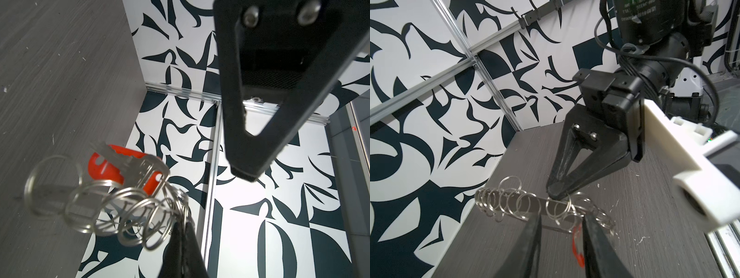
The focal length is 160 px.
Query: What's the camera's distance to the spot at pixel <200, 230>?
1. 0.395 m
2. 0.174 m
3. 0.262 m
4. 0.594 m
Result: 4.
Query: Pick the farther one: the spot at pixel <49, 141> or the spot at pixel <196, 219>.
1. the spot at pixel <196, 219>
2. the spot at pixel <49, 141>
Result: 1.
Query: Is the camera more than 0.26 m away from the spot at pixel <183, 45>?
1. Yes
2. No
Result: 1.
